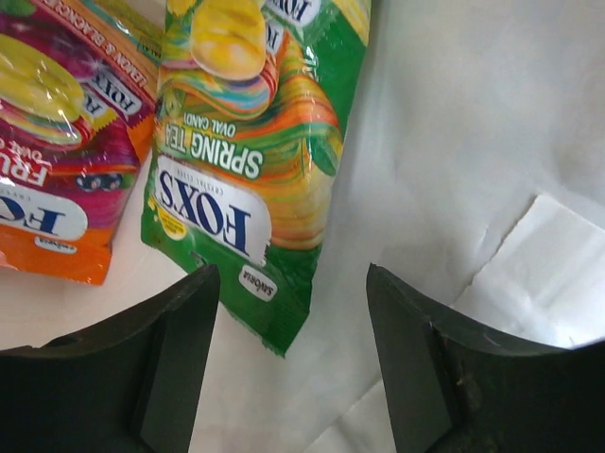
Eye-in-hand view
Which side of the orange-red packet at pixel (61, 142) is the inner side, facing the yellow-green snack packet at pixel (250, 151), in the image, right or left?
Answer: Right.
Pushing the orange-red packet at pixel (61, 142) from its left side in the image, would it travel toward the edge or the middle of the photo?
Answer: The middle.
